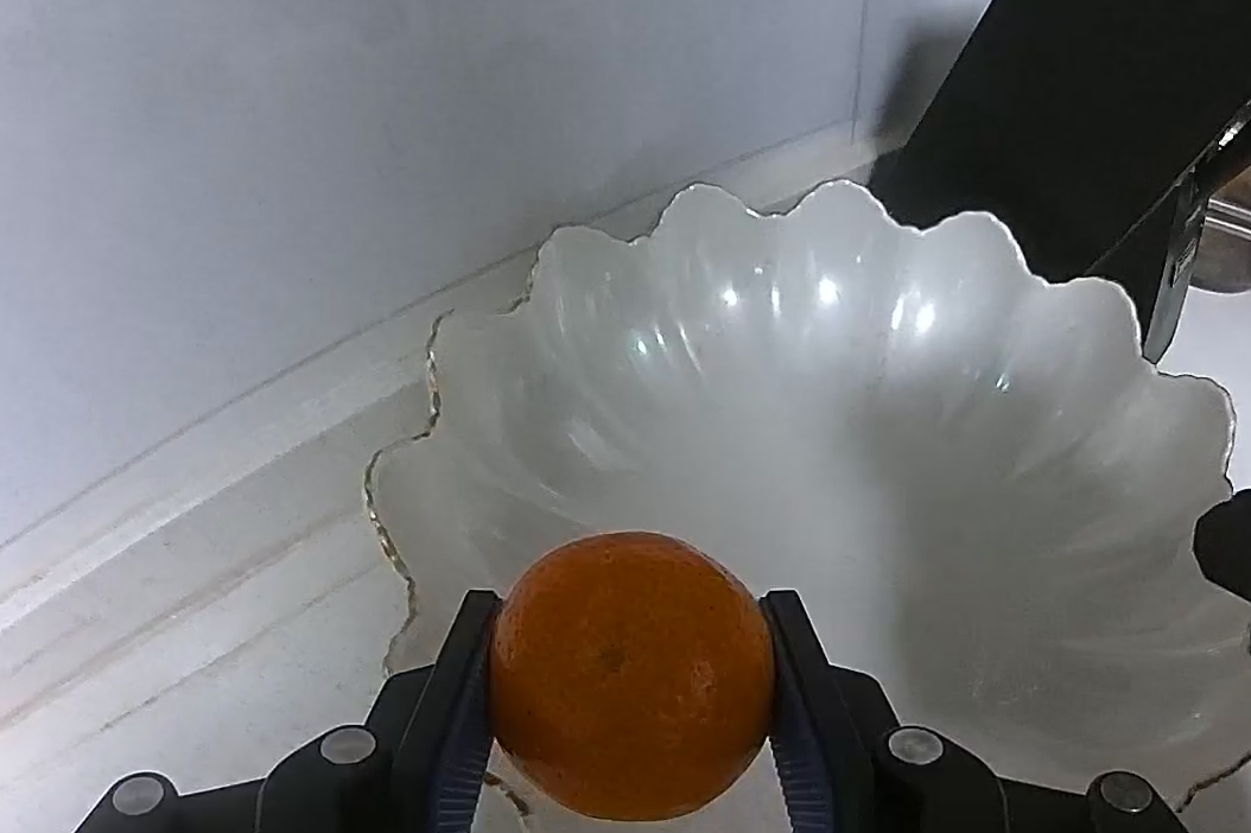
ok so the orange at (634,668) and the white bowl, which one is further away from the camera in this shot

The white bowl.

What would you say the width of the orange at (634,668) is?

Probably around 3.9 centimetres.

